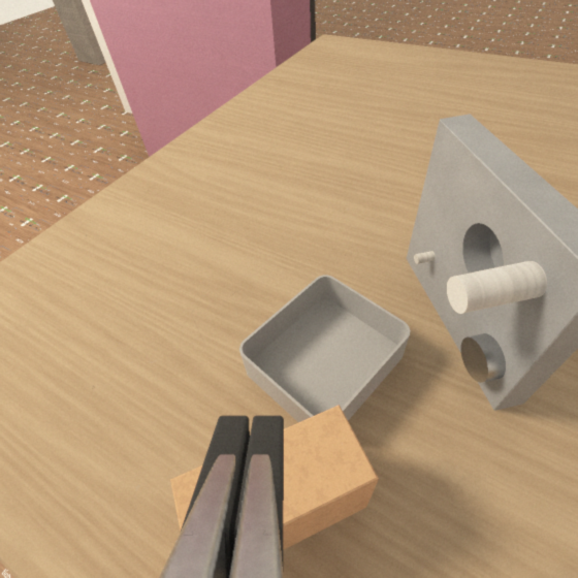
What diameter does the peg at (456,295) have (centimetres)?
1.8
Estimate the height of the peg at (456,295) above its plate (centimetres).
4.0
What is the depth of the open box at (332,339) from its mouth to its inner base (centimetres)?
2.7
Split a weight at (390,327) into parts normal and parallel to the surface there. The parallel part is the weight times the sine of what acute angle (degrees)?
90
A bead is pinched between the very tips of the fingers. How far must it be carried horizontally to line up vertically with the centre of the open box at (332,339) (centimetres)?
10.5
